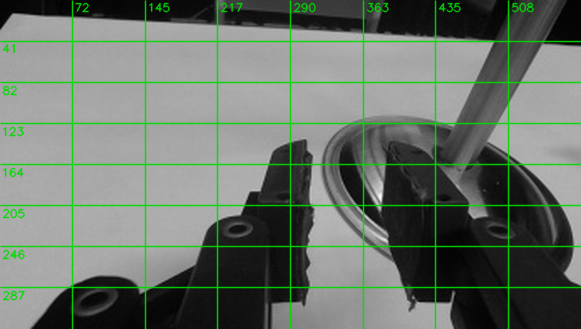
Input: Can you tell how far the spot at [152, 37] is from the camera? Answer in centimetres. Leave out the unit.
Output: 32.4
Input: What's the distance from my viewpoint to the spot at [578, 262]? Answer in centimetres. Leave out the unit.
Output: 18.2
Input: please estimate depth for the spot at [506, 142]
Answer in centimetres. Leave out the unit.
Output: 27.0
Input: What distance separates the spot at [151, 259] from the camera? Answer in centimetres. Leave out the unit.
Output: 15.5
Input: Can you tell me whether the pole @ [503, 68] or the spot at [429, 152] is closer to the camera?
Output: pole @ [503, 68]
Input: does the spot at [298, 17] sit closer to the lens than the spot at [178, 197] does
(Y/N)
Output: N.
